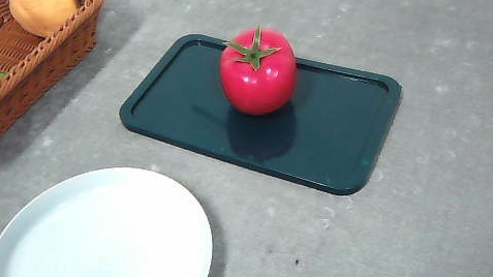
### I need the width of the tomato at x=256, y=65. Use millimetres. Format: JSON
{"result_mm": 73}

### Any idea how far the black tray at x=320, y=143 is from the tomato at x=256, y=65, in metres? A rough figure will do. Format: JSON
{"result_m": 0.10}

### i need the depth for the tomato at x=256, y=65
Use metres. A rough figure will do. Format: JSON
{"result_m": 0.44}

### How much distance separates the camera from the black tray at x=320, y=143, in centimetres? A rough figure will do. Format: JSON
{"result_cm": 45}

